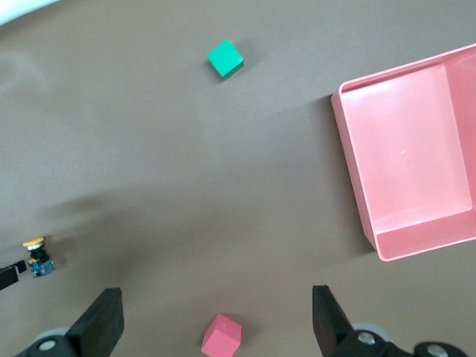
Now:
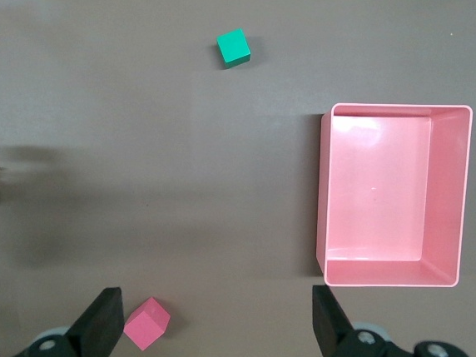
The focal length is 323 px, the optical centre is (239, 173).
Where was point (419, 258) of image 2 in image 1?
[471, 207]
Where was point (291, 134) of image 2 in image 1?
[306, 123]
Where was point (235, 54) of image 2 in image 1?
[228, 65]
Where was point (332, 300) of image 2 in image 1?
on the gripper
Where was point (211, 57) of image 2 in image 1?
[207, 74]
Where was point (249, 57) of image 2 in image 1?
[242, 63]
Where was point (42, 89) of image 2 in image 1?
[64, 153]
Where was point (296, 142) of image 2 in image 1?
[313, 130]
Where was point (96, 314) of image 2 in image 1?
on the gripper
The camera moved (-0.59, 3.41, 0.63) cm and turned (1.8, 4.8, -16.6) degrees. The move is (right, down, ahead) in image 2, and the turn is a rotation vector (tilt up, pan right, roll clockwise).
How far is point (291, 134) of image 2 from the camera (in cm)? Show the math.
In image 1: (306, 123)
Lens distortion: small
With the camera's turn undone = (306, 123) rotated by (-1.8, -4.8, 16.6) degrees = (288, 151)
Shift in y = 151 - 134 = 17 px
Pixels from centre = 151 - 173 = -22 px
Depth = (focal length · move down - pixels from centre · move ahead) / shift = (323 · 3.41 - (-22) · 0.63) / 17 = (1101.43 - (-13.86)) / 17 = 1115.29 / 17 = 65.6 cm
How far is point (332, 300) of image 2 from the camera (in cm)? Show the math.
In image 1: it moves with the camera, so can't triangulate
Estimated depth ≈ 13.1 cm
